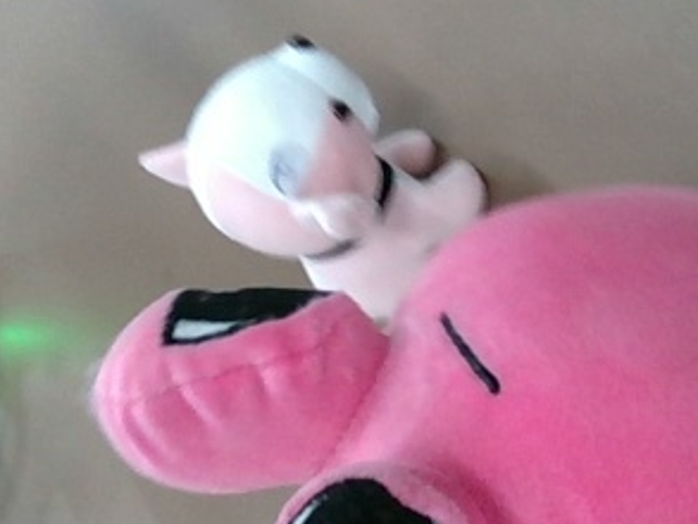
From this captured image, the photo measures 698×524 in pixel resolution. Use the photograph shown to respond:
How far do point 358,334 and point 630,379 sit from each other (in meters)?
0.063

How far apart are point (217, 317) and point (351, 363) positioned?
0.032 m

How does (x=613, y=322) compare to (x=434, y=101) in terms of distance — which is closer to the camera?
(x=613, y=322)

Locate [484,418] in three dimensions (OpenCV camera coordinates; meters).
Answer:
(0.030, 0.034, 0.200)

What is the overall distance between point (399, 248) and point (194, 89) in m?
0.358

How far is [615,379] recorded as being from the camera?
20.5cm

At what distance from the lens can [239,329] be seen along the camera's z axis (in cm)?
20.4

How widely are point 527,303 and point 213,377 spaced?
76mm

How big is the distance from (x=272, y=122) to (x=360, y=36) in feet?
0.703

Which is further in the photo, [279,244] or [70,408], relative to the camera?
[70,408]

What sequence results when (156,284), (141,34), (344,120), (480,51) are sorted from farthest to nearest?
1. (141,34)
2. (156,284)
3. (480,51)
4. (344,120)

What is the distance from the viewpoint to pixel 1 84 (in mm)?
1159

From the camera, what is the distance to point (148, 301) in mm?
852

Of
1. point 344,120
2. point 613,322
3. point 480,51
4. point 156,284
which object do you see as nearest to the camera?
point 613,322

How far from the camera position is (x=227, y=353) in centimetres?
19.8

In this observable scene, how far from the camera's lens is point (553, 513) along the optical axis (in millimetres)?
189

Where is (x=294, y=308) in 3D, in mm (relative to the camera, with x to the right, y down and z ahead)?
(-12, 11, 212)

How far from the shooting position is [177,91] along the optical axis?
841mm

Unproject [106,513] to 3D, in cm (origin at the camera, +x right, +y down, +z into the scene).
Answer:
(-23.5, 24.4, 88.7)

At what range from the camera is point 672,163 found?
18.52 inches

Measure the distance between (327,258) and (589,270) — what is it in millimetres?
317

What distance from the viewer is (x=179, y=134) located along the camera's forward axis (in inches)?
32.78
